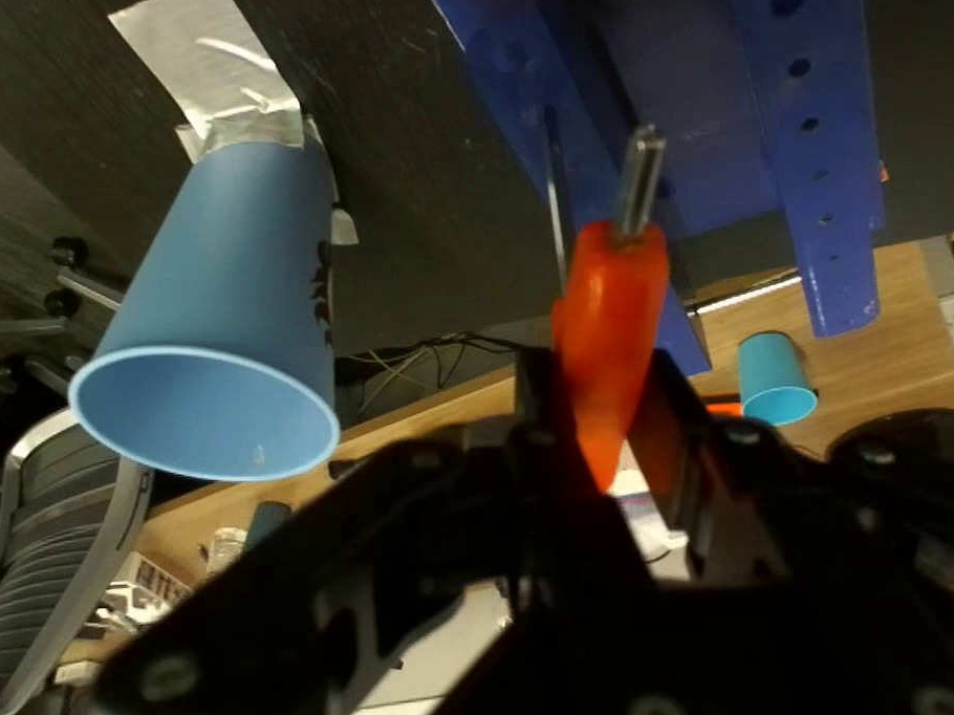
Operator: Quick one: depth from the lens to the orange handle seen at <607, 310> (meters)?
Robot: 0.138 m
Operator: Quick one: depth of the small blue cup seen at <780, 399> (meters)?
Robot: 0.808 m
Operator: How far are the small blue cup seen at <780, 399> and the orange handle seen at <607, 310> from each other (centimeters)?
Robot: 73.2 cm
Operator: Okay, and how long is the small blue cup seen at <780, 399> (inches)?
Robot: 3.9 in
